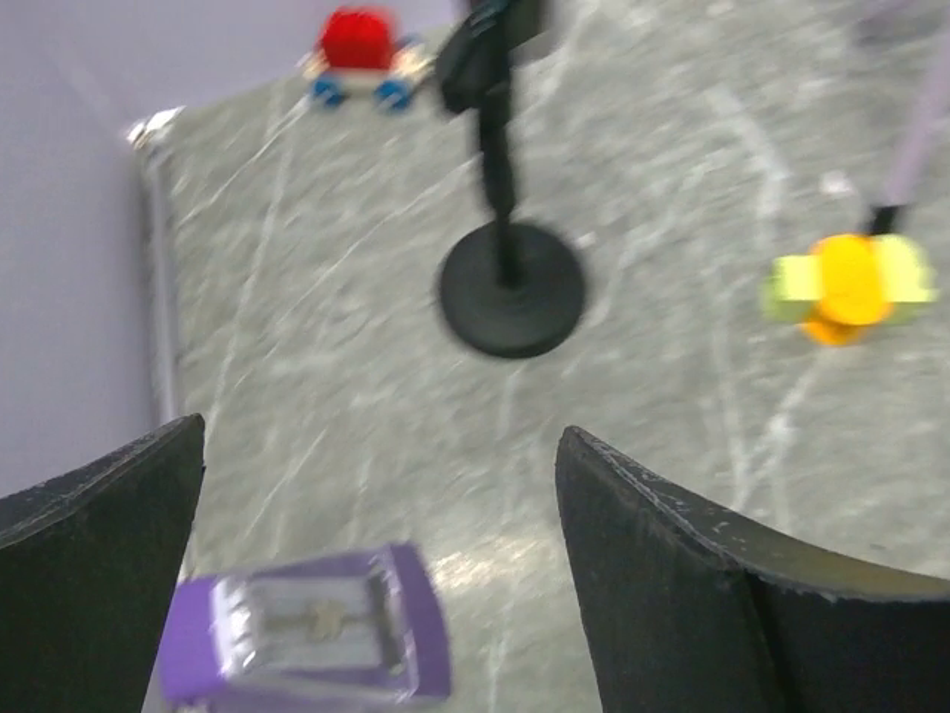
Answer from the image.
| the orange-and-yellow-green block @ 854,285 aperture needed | 2.5 inches |
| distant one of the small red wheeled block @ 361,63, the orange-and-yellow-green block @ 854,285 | the small red wheeled block |
